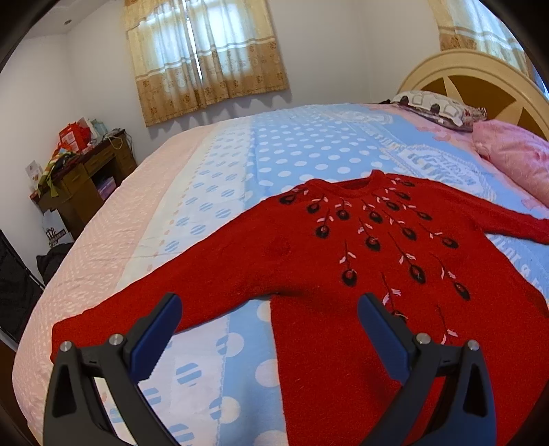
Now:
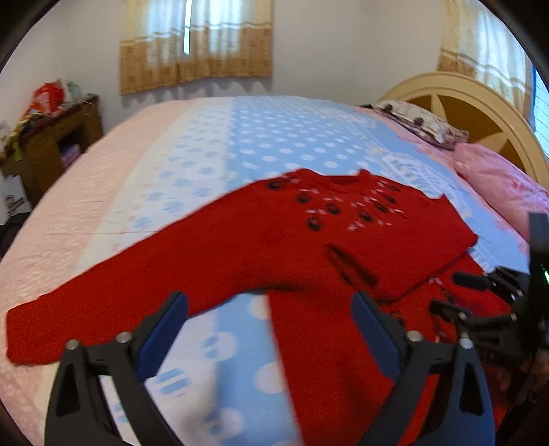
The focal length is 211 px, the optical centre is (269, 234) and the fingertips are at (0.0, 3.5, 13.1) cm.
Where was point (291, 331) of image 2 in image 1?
[290, 332]
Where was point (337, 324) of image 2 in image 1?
[340, 325]
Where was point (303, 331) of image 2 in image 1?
[301, 331]
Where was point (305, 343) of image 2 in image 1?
[304, 342]
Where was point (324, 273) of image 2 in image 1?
[330, 278]
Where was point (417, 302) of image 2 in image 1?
[427, 299]
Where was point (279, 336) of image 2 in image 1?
[278, 336]
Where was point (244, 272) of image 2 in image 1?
[253, 281]
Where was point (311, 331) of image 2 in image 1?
[309, 331]
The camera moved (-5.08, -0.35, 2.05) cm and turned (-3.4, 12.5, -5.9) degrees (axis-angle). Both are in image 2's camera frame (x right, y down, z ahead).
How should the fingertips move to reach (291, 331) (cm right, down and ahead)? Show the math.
Same point in image 1: (290, 332)
Lens distortion: small
Without the rotation = (290, 332) rotated by (3.4, -12.5, 5.9) degrees = (234, 317)
Disparity in x = 234 - 291 = -57 px
Pixels from centre = 234 - 269 = -35 px
Depth = (focal length × move right - pixels from centre × move ahead) / disparity = (211 × (-5.08) - (-35) × 2.05) / (-57) = (-1071.88 - (-71.75)) / (-57) = -1000.13 / (-57) = 17.5 cm
Right of the camera ≈ 2.1 cm
Down from the camera ≈ 8.8 cm
Offset = (right, down, depth) - fingertips = (2.1, 8.8, 17.5) - (0.0, 3.5, 13.1) = (2.1, 5.3, 4.4) cm
Would the fingertips close on that exact spot? no
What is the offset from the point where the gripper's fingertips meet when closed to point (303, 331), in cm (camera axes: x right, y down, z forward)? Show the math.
Same point in image 1: (301, 331)
Lens distortion: small
Without the rotation = (301, 331) rotated by (3.4, -12.5, 5.9) degrees = (245, 316)
Disparity in x = 245 - 303 = -58 px
Pixels from centre = 245 - 269 = -24 px
Depth = (focal length × move right - pixels from centre × move ahead) / disparity = (211 × (-5.08) - (-24) × 2.05) / (-58) = (-1071.88 - (-49.2)) / (-58) = -1022.68 / (-58) = 17.6 cm
Right of the camera ≈ 3.1 cm
Down from the camera ≈ 8.8 cm
Offset = (right, down, depth) - fingertips = (3.1, 8.8, 17.6) - (0.0, 3.5, 13.1) = (3.1, 5.3, 4.5) cm
Would the fingertips close on that exact spot? no
